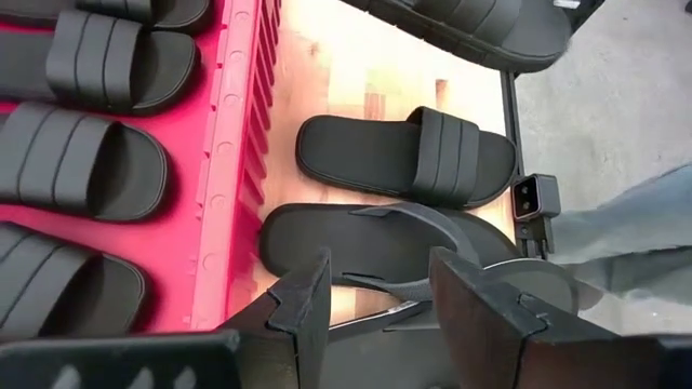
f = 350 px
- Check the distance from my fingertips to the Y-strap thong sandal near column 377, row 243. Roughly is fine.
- Roughly 273 mm.
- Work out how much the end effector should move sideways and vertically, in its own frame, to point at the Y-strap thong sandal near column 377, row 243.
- 20 mm to the right, then 120 mm down.
